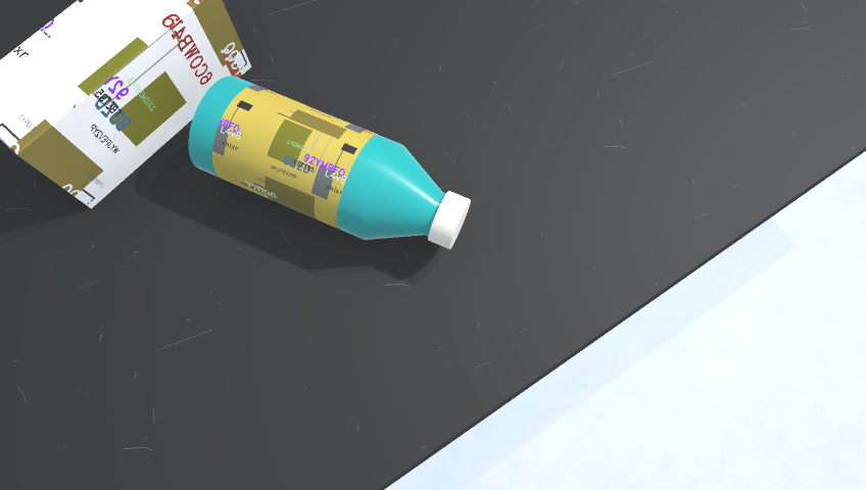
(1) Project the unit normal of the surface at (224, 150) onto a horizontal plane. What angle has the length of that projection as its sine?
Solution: 45 deg.
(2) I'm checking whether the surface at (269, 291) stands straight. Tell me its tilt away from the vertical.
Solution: 90 deg.
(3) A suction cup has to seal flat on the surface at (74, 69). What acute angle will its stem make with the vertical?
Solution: 0 deg.
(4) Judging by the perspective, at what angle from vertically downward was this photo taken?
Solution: 18 deg.
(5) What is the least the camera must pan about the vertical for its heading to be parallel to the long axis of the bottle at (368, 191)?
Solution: 70 deg.
